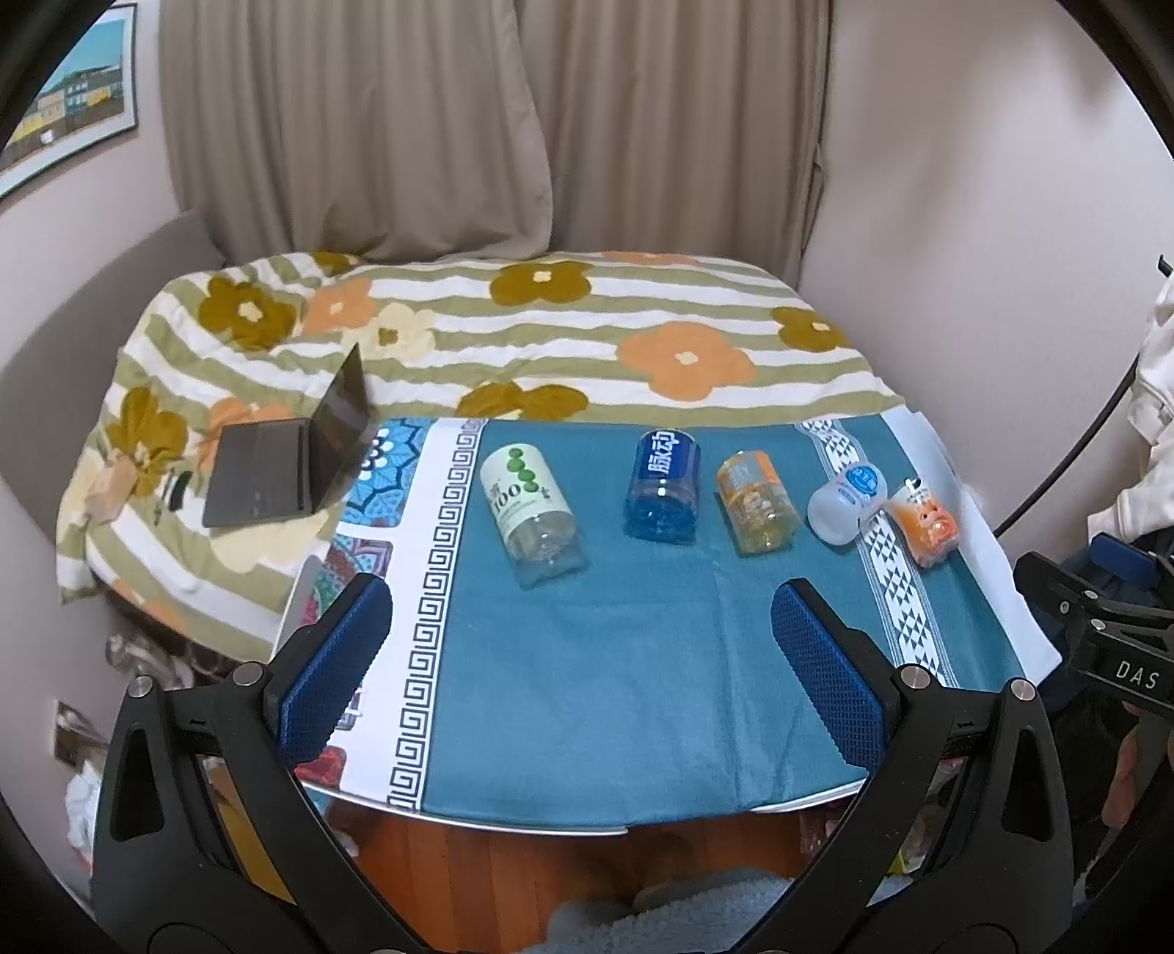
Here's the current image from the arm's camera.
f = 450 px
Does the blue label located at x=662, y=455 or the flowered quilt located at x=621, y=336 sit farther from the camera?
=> flowered quilt
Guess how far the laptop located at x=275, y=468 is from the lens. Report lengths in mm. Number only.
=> 684
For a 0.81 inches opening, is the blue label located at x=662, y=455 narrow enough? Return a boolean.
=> false
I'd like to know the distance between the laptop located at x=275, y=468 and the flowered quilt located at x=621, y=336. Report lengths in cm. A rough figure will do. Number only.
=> 76
